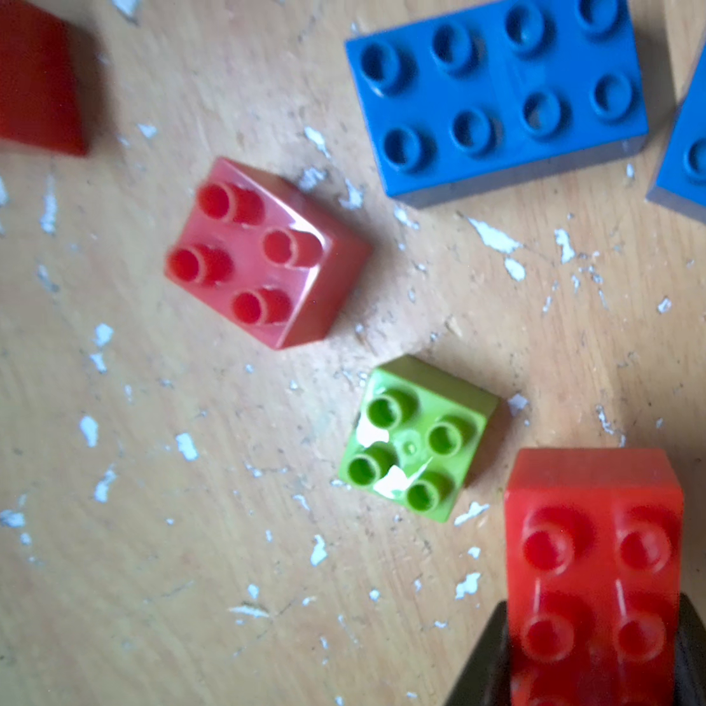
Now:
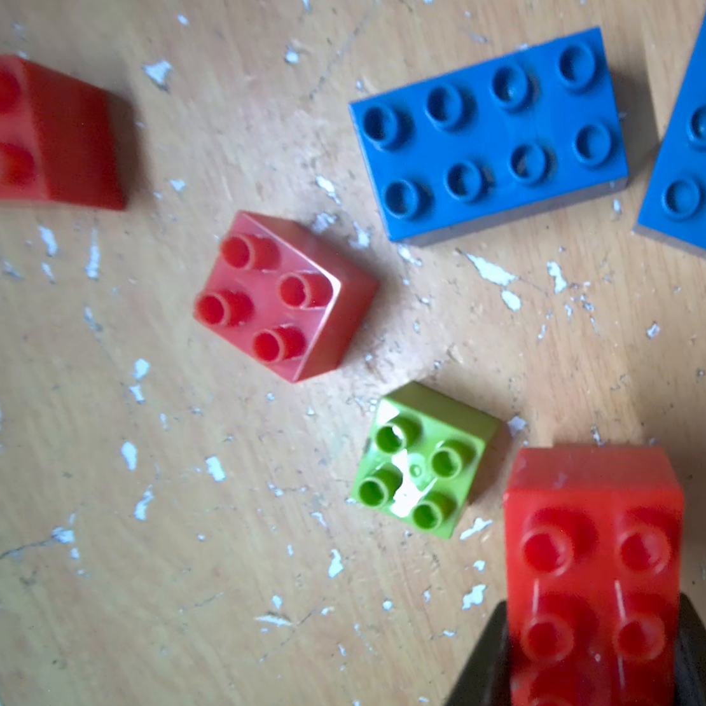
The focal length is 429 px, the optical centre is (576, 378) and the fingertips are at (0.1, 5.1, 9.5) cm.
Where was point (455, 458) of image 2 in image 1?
[453, 434]
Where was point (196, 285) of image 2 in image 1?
[167, 241]
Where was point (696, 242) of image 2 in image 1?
out of view
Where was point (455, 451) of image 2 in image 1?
[453, 426]
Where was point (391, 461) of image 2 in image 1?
[383, 437]
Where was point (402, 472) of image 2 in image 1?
[395, 449]
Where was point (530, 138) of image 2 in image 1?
[544, 87]
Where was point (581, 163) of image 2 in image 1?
[599, 116]
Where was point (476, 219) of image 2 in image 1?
[481, 175]
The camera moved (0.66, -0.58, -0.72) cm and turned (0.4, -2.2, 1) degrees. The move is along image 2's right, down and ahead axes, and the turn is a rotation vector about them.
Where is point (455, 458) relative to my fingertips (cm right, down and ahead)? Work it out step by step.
Same point in image 1: (453, 434)
Lens distortion: small, but non-square pixels can throw off triangulation
Estimated depth ≈ 11.9 cm
Right of the camera = (x - centre x) × depth / focal length = (455 - 576) × 11.9 / 429 = -3.4 cm
Down from the camera = (y - centre y) × depth / focal length = (458 - 378) × 11.9 / 429 = 2.2 cm
From the fingertips = (right, down, depth) - fingertips = (-3.4, 2.2, 11.9) - (0.1, 5.1, 9.5) = (-3.5, -2.9, 2.4) cm
Between the fingers? no
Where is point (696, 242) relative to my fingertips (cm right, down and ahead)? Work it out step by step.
Same point in image 1: out of view, so can't triangulate
Estimated depth ≈ 10.7 cm
Right of the camera ≈ 3.0 cm
Down from the camera ≈ -3.2 cm
From the fingertips = (right, down, depth) - fingertips = (3.0, -3.2, 10.7) - (0.1, 5.1, 9.5) = (2.9, -8.3, 1.2) cm
Between the fingers? no
